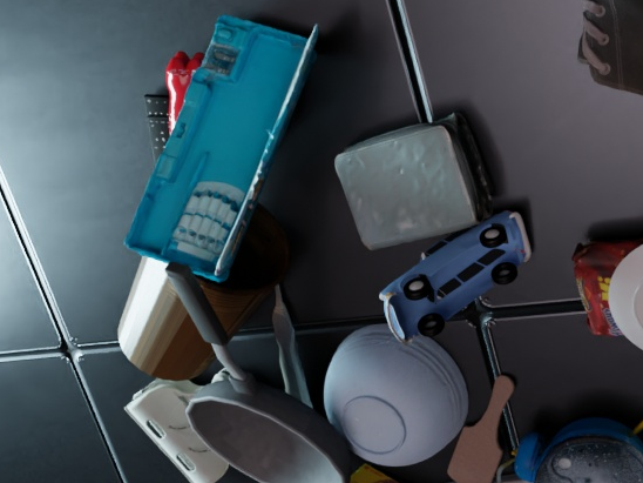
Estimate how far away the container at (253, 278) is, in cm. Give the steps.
Opposite edges: (264, 207), (130, 363)
Physical size ≈ 20.0 cm
Size in the image = √((264 − 130)² + (363 − 207)²) = 206 px
Focal length ≈ 1080 px
Distance from the camera = focal length × physical size / size in the image = 1080 × 20.0 / 206 = 104.9 cm
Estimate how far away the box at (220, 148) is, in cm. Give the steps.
Opposite edges: (269, 25), (175, 263)
Physical size ≈ 21.9 cm
Size in the image = √((269 − 175)² + (263 − 25)²) = 256 px
Distance from the camera = focal length × physical size / size in the image = 1080 × 21.9 / 256 = 92.4 cm
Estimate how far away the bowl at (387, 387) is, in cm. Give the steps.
Opposite edges: (322, 393), (467, 393)
Physical size ≈ 14.4 cm
Size in the image = 467 − 322 = 145 px
Distance from the camera = focal length × physical size / size in the image = 1080 × 14.4 / 145 = 107.3 cm
